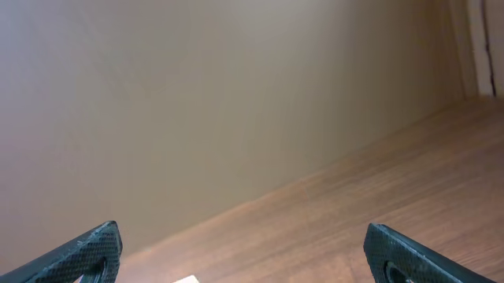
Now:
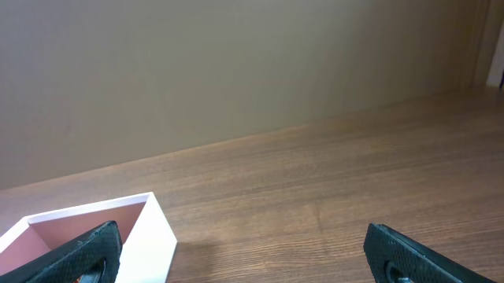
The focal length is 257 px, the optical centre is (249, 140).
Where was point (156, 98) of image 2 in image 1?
[178, 178]
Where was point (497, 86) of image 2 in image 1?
[490, 94]
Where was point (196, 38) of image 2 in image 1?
[203, 119]
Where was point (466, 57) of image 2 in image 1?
[451, 75]
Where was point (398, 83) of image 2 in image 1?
[395, 112]
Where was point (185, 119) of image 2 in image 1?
[208, 190]
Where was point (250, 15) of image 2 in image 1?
[245, 89]
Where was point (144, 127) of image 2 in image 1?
[172, 206]
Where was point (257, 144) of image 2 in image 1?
[279, 199]
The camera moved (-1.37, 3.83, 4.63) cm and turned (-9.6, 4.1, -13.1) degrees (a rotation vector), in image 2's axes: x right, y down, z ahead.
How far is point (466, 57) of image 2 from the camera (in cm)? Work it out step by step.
Same point in image 1: (451, 75)
Lens distortion: small
With the camera's turn undone = (451, 75) rotated by (9.6, -4.1, 13.1) degrees = (444, 78)
Parallax in x = 444 - 466 = -22 px
Pixels from centre = 444 - 249 = 195 px
Depth = (focal length · move right - pixels from centre · move ahead) / parallax = (257 · (-1.37) - 195 · 4.63) / (-22) = (-352.09 - 902.85) / (-22) = -1254.94 / (-22) = 57.0 cm
